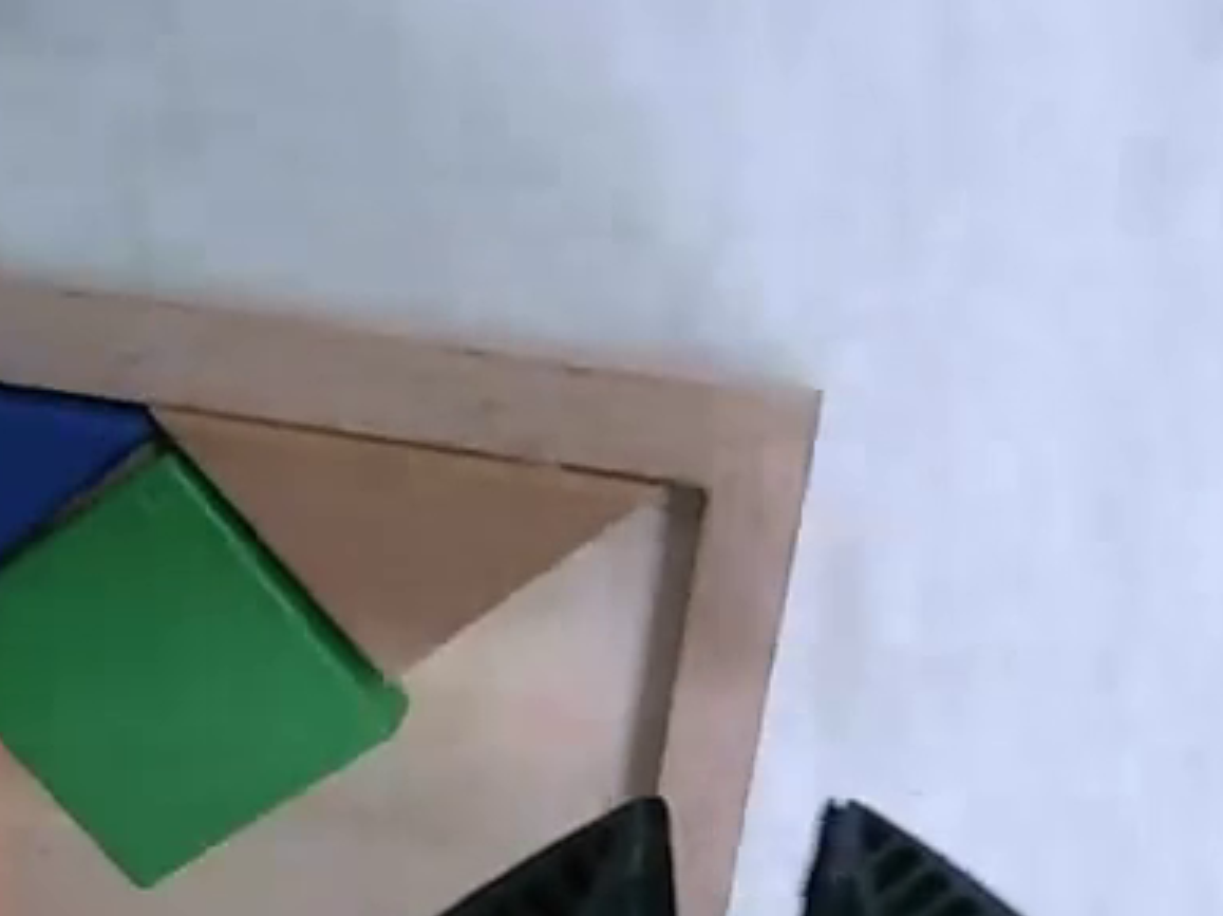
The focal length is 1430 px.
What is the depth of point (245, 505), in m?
0.147
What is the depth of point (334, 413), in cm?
14.5
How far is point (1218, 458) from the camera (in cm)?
15.0
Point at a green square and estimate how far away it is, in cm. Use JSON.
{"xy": [147, 657], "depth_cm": 15.1}
